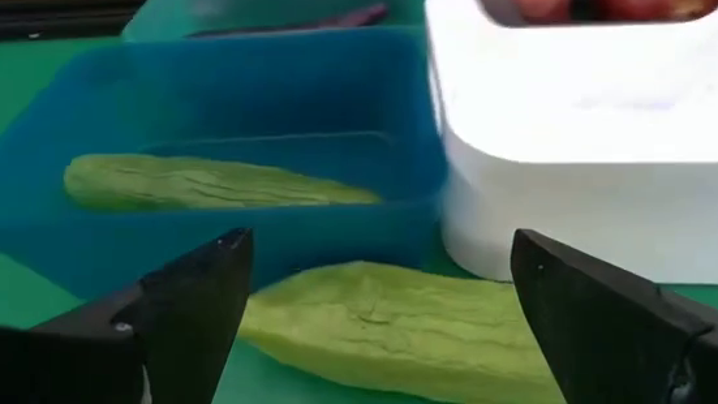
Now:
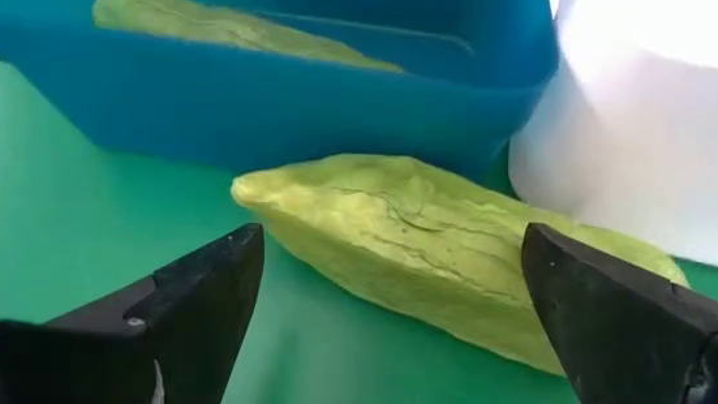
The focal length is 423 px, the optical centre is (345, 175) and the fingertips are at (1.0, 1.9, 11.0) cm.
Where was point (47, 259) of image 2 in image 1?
out of view
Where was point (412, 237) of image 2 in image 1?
[370, 332]
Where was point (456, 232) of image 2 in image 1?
[405, 318]
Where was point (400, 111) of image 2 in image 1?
[340, 230]
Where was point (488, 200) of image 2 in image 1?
[425, 283]
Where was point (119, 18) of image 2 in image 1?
[88, 184]
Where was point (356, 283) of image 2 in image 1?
[337, 373]
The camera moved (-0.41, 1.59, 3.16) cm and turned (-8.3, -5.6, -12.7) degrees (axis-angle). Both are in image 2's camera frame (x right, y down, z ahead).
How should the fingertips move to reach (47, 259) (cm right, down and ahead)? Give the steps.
Same point in image 1: out of view, so can't triangulate
Depth: about 13.5 cm
Right of the camera = (x - centre x) * depth / focal length = (47 - 345) * 13.5 / 423 = -9.5 cm
Down from the camera = (y - centre y) * depth / focal length = (259 - 175) * 13.5 / 423 = 2.7 cm
Offset = (right, down, depth) - fingertips = (-9.5, 2.7, 13.5) - (1.0, 1.9, 11.0) = (-10.5, 0.8, 2.5) cm
Between the fingers? no
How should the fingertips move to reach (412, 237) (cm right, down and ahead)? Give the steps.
Same point in image 1: (370, 332)
Lens distortion: small
With the camera's turn undone = (370, 332) rotated by (8.3, 5.6, 12.7) degrees = (382, 273)
Disparity in y = 273 - 237 = 36 px
Pixels from centre = 273 - 175 = 98 px
Depth = (focal length * move down - pixels from centre * move ahead) / disparity = (423 * 1.59 - 98 * 3.16) / 36 = (672.57 - 309.68) / 36 = 362.89 / 36 = 10.1 cm
Right of the camera = (x - centre x) * depth / focal length = (412 - 345) * 10.1 / 423 = 1.6 cm
Down from the camera = (y - centre y) * depth / focal length = (237 - 175) * 10.1 / 423 = 1.5 cm
Offset = (right, down, depth) - fingertips = (1.6, 1.5, 10.1) - (1.0, 1.9, 11.0) = (0.6, -0.4, -0.9) cm
Between the fingers? yes
